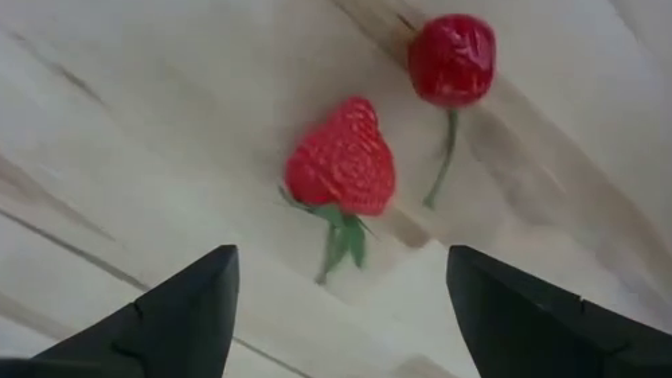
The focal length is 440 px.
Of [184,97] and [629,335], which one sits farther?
[184,97]

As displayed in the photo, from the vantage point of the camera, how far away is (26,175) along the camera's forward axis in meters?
0.137

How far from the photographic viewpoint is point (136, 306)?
7.0 cm

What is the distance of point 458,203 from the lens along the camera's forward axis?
6.49 inches

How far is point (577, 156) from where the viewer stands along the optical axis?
0.161m

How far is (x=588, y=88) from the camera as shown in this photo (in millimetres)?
148

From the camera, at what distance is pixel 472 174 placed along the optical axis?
0.159 metres

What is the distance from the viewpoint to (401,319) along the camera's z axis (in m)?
0.192

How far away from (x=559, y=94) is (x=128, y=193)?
0.149 metres

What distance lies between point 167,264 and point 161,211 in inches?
0.92

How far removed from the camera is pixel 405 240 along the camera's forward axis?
0.559 ft

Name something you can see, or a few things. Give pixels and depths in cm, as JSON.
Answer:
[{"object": "strawberry", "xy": [343, 163], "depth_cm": 11.7}, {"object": "cherry", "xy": [453, 59], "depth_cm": 11.6}]

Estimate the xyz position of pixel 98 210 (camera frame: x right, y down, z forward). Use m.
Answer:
(-0.083, 0.007, 0.147)

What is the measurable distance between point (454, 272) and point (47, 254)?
0.142 meters

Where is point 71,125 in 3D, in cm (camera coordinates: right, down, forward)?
(-8.3, -2.0, 13.2)

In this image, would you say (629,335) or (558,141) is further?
(558,141)

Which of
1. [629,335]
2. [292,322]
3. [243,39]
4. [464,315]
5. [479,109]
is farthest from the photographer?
[292,322]

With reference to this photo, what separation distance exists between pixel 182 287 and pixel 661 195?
0.184 m
